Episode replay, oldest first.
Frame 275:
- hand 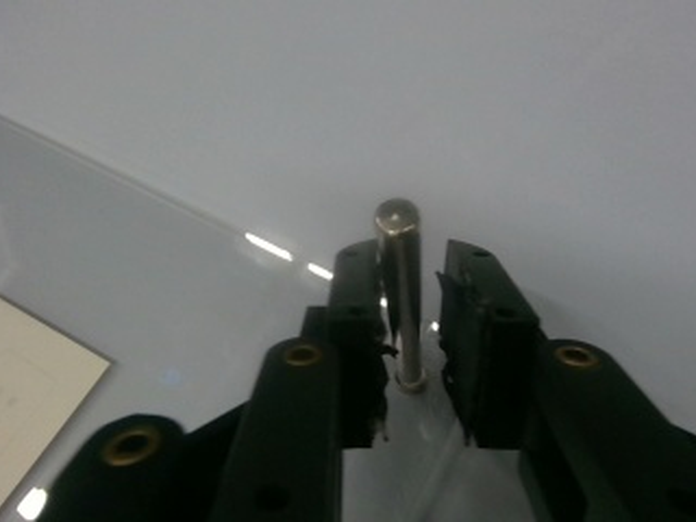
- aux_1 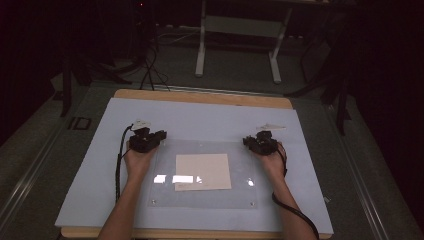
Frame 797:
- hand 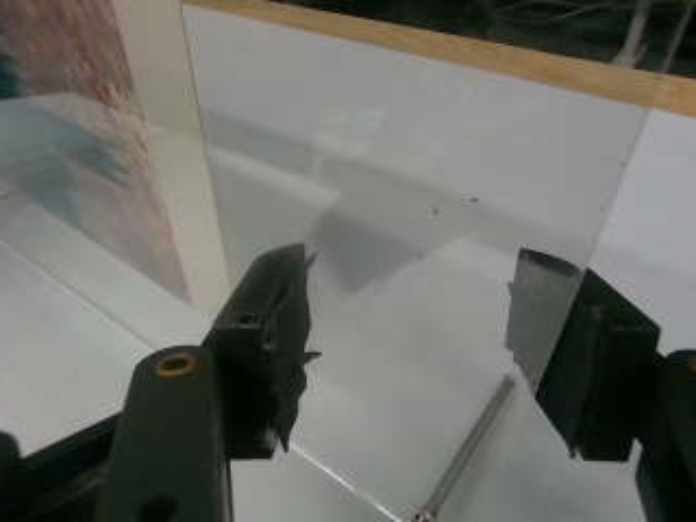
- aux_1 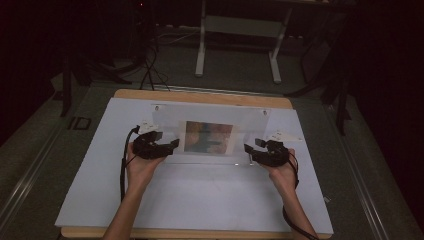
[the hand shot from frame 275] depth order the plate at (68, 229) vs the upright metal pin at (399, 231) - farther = the plate
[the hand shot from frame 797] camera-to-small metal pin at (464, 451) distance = 17.2cm
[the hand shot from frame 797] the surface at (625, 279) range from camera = 21.1cm
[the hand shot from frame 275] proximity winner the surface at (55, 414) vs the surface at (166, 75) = the surface at (55, 414)
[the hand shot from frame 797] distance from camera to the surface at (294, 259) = 9.9cm
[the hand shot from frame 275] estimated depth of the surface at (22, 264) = 16.4cm
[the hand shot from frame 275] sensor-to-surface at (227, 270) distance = 14.9cm
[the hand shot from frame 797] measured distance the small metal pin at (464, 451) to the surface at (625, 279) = 11.1cm
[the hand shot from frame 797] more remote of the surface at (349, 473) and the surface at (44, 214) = the surface at (44, 214)
